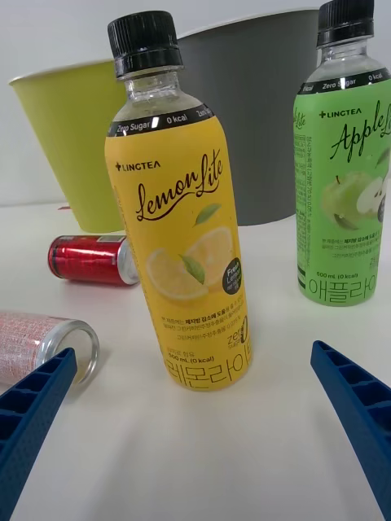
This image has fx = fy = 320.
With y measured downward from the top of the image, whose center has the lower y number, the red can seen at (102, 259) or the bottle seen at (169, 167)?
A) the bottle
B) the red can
A) the bottle

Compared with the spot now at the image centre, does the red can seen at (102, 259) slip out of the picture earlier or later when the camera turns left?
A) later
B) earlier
A) later

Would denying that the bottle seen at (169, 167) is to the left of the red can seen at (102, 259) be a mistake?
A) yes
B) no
B) no

